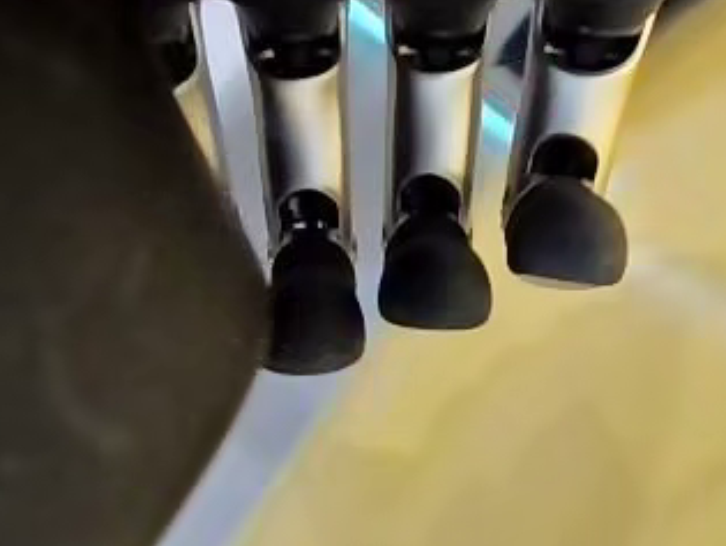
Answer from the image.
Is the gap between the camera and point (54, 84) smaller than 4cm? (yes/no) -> No.
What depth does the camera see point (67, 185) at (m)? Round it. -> That's 0.05m.
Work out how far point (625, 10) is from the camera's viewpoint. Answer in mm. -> It's roughly 93mm from the lens.
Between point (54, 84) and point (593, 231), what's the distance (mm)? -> Straight line: 89mm.
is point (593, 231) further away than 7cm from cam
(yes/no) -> Yes.
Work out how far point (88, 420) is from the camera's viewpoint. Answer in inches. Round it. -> Somewhere near 2in.
